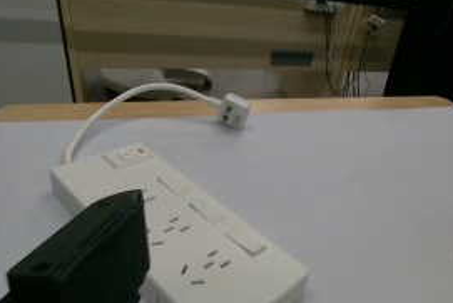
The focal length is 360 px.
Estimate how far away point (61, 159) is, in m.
0.354
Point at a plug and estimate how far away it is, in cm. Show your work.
Position in the image: (234, 109)
Edge pixels: (229, 126), (238, 97)
Apparent size = sqrt((238 - 229)^2 + (126 - 97)^2) = 30 px
True size: about 3.7 cm
Distance = focal length * true size / apparent size = 360 * 3.7 / 30 = 44.4 cm
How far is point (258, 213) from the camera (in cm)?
33.3
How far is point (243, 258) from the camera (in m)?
0.251
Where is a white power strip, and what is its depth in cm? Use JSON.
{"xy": [224, 283], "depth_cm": 23.2}
